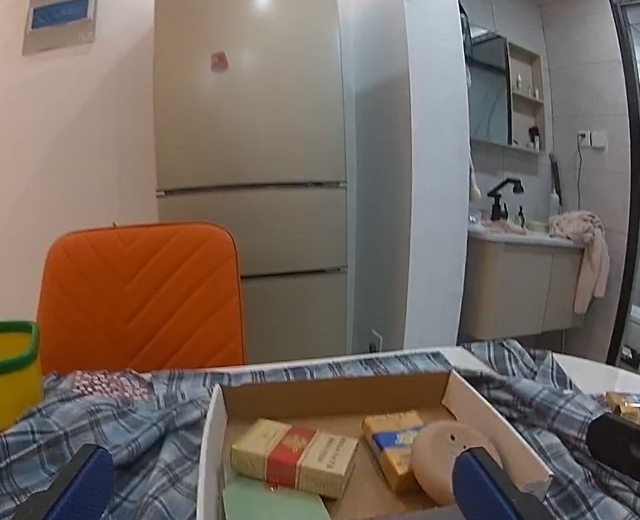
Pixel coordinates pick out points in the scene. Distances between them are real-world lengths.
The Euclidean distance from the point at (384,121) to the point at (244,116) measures 0.61 meters.
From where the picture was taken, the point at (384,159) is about 1.45 meters away.
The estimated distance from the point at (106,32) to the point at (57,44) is 0.21 meters.
